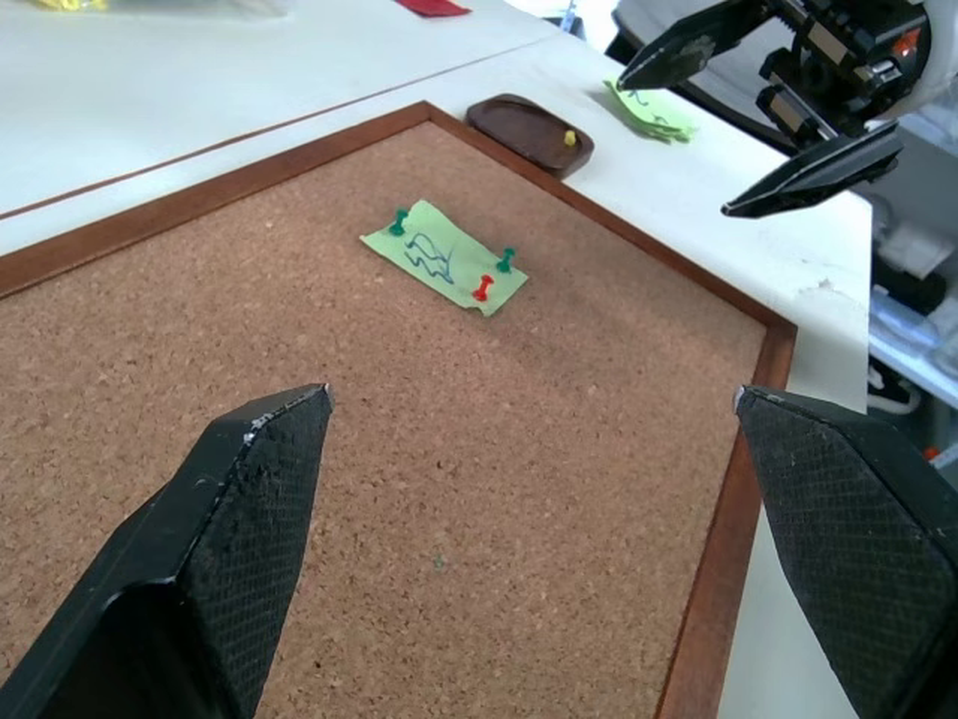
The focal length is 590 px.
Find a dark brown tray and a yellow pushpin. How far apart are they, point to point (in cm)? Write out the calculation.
Dark brown tray: pixel (529, 131), depth ≈ 45.1 cm
Yellow pushpin: pixel (569, 138), depth ≈ 45.5 cm
Gap in the image plane ≈ 3.2 cm
Depth gap = 45.5 − 45.1 = 0.4 cm
Total distance = √(gap in the image plane² + depth gap²) = √(3.2² + 0.4²) = 3.2 cm
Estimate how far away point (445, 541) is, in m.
0.20
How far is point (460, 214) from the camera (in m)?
0.34
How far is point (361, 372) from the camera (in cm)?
23.5
